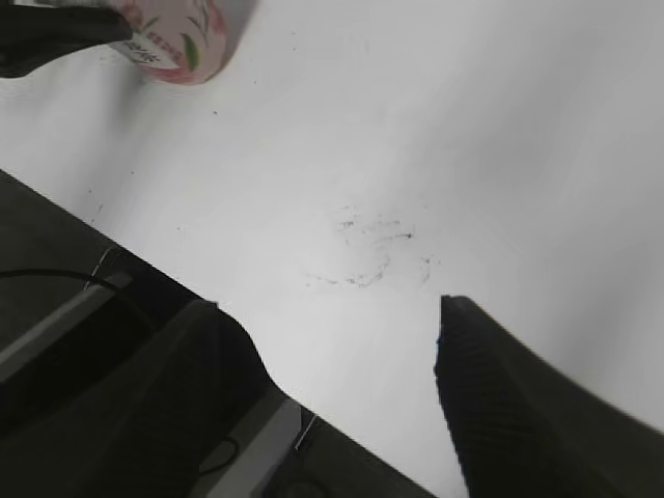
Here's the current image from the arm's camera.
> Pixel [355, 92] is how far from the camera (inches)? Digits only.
13.7
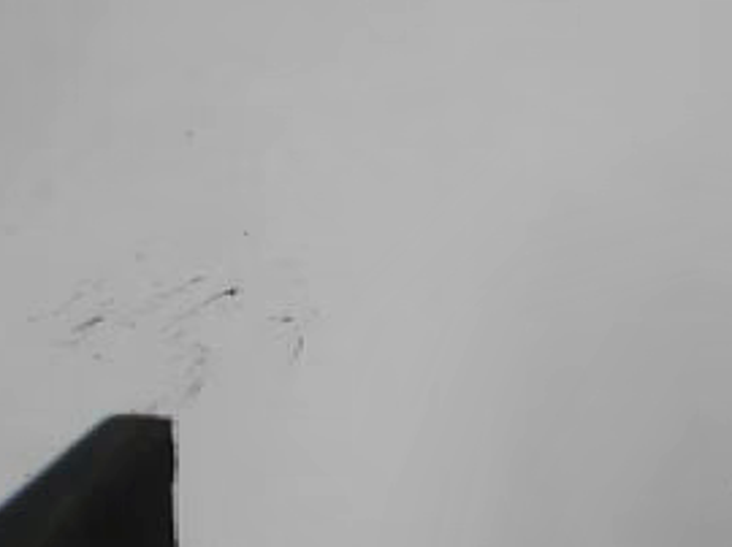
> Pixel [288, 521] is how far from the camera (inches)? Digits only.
14.9
